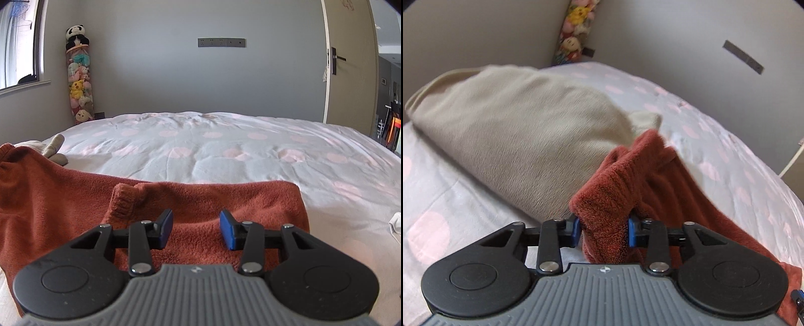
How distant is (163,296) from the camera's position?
0.04 meters

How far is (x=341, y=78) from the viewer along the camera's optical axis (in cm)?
112.3

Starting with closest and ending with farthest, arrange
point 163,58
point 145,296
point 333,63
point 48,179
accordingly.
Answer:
point 145,296 < point 48,179 < point 333,63 < point 163,58

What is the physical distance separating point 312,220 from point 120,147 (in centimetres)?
51.5

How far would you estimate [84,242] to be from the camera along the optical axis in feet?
0.23

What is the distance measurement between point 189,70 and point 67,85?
131.9 centimetres

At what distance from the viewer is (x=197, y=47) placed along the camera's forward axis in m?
1.42

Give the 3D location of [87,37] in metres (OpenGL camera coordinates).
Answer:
(-1.201, 1.441, -1.415)

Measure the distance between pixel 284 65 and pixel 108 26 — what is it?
1771 millimetres

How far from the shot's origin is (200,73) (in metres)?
1.52

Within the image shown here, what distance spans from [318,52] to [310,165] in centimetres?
153.1

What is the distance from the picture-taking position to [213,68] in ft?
4.87

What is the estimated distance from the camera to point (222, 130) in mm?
667

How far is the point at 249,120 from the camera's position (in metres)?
0.81

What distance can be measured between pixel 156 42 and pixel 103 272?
187.7cm

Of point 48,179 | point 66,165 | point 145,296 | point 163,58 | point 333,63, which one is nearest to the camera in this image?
point 145,296

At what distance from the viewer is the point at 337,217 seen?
9.08 inches

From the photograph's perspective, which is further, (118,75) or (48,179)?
(118,75)

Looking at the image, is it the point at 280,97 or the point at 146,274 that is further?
the point at 280,97

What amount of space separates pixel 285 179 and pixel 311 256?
312mm

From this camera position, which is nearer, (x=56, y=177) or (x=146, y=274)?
(x=146, y=274)

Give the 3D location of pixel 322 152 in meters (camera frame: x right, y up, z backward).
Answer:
(0.358, 0.048, -0.453)

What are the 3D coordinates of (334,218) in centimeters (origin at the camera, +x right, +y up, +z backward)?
(21.4, -7.6, -23.0)
